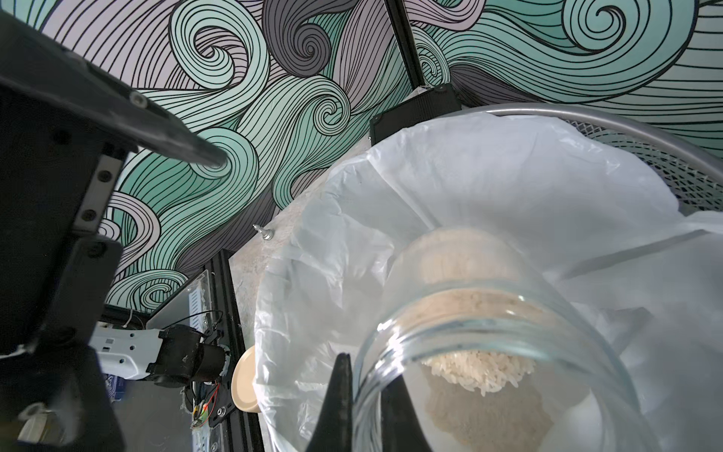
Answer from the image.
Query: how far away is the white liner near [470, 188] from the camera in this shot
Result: 23.2 centimetres
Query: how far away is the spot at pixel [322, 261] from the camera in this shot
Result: 20.5 centimetres
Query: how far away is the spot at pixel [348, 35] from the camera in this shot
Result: 61.1 centimetres
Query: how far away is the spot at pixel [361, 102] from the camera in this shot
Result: 72.0 centimetres
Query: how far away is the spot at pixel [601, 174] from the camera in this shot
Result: 15.4 centimetres
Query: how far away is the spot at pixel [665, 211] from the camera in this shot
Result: 12.4 centimetres
